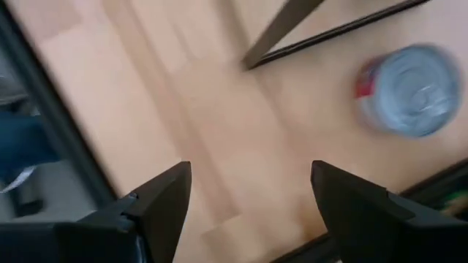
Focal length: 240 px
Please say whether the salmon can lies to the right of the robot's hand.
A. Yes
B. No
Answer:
A
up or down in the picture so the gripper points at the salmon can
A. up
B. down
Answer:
A
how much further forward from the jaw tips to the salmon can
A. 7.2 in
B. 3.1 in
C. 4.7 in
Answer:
C
